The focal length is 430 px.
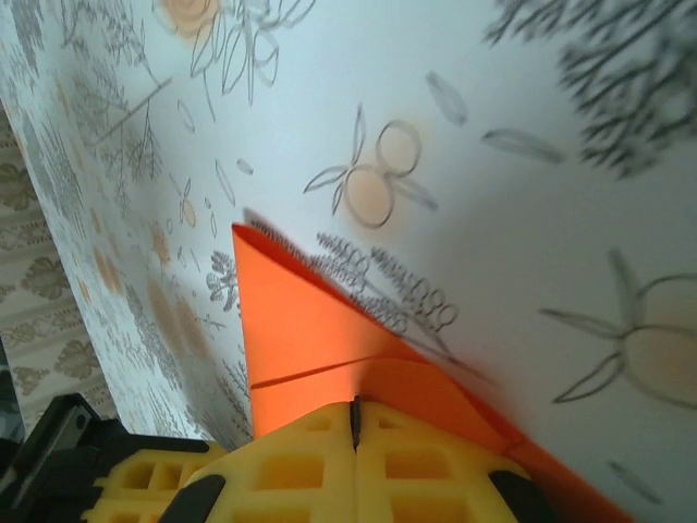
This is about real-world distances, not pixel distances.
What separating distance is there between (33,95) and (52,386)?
519mm

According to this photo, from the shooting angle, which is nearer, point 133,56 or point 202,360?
point 133,56

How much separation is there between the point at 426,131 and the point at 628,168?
0.085 feet

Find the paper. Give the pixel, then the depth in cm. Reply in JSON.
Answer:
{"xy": [306, 328], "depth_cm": 9.9}

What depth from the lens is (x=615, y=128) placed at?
0.137ft

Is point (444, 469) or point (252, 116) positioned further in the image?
point (252, 116)

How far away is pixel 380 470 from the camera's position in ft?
0.21

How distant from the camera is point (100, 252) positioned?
308mm

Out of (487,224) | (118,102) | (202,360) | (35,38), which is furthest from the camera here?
(35,38)

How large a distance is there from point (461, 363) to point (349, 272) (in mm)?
28

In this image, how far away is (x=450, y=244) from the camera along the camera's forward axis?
0.06m

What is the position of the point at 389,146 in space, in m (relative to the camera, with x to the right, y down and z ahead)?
(0.006, -0.018, 0.065)

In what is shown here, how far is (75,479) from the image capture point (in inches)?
5.99

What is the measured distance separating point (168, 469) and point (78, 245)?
1.005 feet

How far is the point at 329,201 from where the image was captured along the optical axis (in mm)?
81

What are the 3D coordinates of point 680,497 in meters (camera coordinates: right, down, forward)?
(0.038, 0.027, 0.048)

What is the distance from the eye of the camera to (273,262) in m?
0.10

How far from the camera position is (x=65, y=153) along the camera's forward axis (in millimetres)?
292
